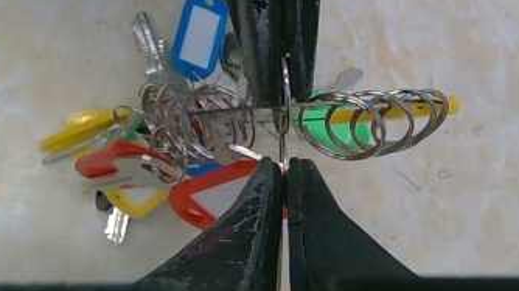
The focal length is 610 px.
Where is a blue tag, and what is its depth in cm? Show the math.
Position in the image: (201, 30)
Edge pixels: (177, 28), (222, 40)
Size in the image = √((222 − 177)² + (40 − 28)²) = 47 px
Real size ≈ 2.2 cm
Depth = focal length × real size / size in the image = 610 × 2.2 / 47 = 28.6 cm
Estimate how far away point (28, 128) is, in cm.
25.3
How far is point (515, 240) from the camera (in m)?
0.358
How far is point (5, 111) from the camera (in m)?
0.250
